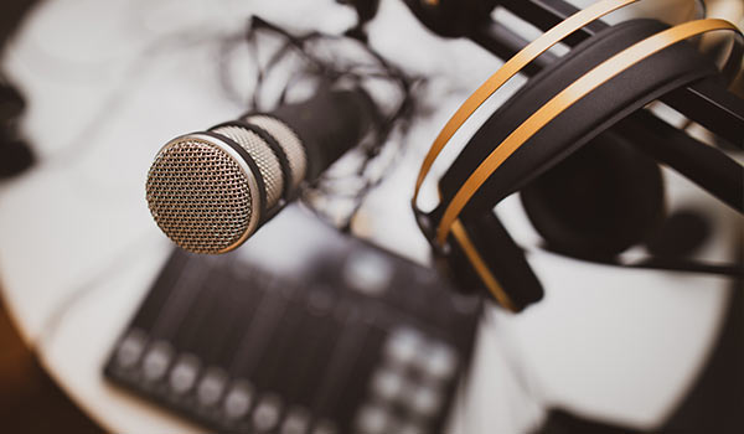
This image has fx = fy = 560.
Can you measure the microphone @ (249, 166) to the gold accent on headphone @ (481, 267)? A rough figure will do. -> 6 in
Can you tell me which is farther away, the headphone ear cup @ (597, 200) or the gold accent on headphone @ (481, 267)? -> the headphone ear cup
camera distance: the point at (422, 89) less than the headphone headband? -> no
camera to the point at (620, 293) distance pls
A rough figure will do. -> 19 in
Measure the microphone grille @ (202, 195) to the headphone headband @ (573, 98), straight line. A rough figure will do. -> 6 in
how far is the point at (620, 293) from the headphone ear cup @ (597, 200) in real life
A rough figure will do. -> 6 in
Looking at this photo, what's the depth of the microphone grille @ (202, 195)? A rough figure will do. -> 9 in
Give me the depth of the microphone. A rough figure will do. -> 9 in
